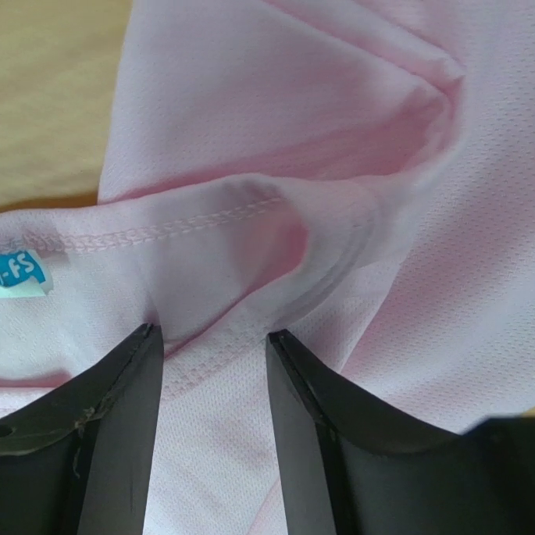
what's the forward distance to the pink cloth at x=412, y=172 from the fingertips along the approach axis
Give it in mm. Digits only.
13
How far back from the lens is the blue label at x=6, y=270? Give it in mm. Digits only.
143
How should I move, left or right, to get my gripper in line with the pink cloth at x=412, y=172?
right
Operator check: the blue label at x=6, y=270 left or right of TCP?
left
